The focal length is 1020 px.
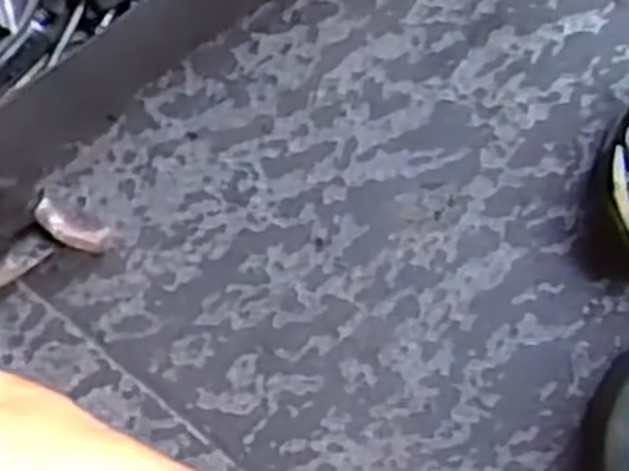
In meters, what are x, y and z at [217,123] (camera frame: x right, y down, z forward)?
(-0.048, -0.056, 0.512)

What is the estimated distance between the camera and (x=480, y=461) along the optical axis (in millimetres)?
502

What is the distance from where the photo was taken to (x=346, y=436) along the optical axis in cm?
50.5

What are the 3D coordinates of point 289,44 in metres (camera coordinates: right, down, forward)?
(-0.012, -0.095, 0.511)

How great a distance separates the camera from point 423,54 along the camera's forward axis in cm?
50.8

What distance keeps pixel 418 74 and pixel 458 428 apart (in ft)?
0.582

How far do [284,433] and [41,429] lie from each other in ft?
1.003

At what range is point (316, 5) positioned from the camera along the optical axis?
51.0cm

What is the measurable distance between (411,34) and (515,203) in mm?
99

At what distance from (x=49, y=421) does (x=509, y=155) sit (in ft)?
1.108

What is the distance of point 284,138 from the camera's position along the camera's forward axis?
0.510 m

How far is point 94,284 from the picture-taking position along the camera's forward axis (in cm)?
51.4

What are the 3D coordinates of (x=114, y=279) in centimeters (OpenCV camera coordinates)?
(-9.8, 2.2, 51.2)

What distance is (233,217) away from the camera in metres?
0.510

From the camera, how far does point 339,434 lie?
505 mm

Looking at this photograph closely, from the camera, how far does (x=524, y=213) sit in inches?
19.88

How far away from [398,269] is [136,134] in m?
0.145

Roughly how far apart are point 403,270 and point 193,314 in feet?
0.347
